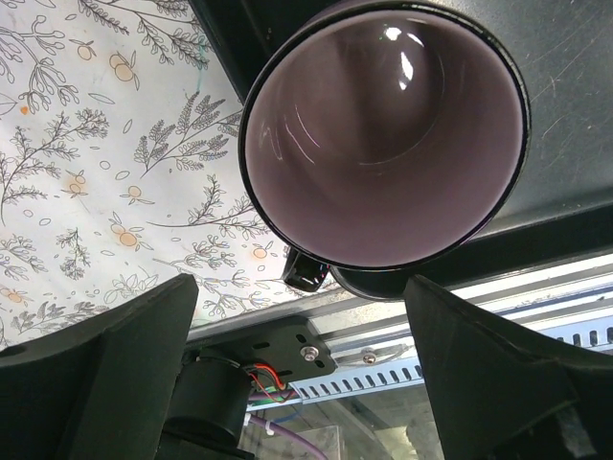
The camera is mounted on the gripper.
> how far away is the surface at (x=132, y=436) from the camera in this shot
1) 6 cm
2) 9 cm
2)
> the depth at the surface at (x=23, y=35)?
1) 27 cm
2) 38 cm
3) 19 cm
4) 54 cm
3)
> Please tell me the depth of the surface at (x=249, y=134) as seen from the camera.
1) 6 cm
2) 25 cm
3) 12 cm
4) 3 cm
3)
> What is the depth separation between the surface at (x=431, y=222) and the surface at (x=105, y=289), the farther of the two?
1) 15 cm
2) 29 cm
1)
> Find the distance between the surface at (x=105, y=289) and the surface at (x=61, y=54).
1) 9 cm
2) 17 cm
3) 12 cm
2)
